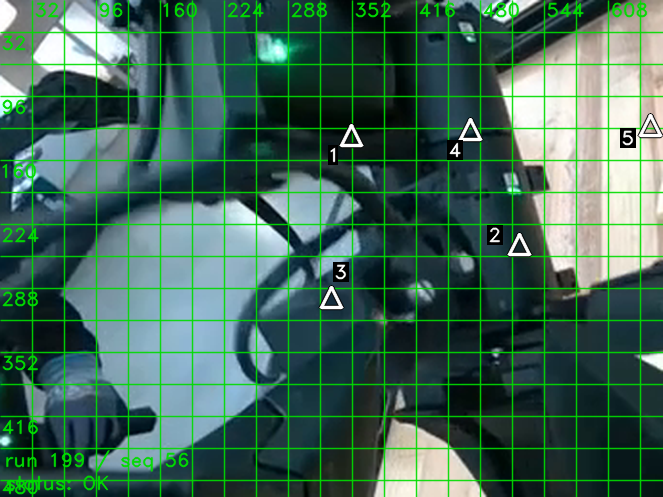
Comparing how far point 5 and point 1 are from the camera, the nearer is point 1.
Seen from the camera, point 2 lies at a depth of 196 mm.
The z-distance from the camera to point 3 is 193 mm.
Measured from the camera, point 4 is 202 mm away.
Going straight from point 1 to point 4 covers 40 mm.
